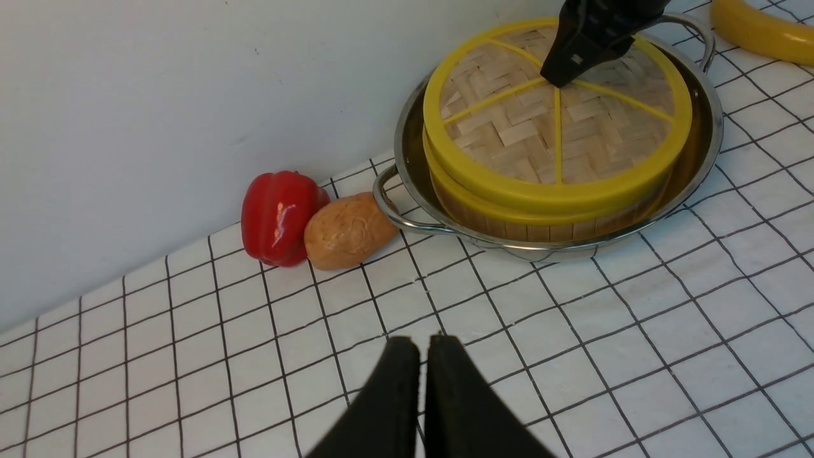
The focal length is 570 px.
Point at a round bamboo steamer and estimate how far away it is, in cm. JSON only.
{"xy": [552, 158], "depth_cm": 44.4}
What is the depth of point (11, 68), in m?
0.423
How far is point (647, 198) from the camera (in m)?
0.444
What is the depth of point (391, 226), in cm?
51.3
